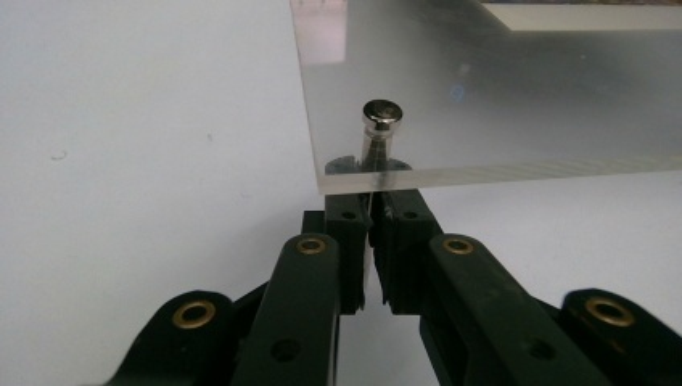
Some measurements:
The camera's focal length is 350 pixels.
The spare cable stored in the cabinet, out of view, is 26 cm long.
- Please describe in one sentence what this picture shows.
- A dark two-fingered gripper is positioned at a shiny metal fitting near the corner of a transparent sheet, above a pale surface.
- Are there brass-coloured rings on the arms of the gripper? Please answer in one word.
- Yes
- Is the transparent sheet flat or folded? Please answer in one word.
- Flat
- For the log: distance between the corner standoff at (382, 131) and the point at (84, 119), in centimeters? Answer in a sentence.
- A string stretched from the corner standoff at (382, 131) to the point at (84, 119) would measure 13.3 centimetres.
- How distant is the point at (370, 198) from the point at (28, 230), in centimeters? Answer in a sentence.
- The segment joining the point at (28, 230) and the point at (370, 198) has a length of 11.7 centimetres.
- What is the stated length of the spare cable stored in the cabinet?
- 26 cm
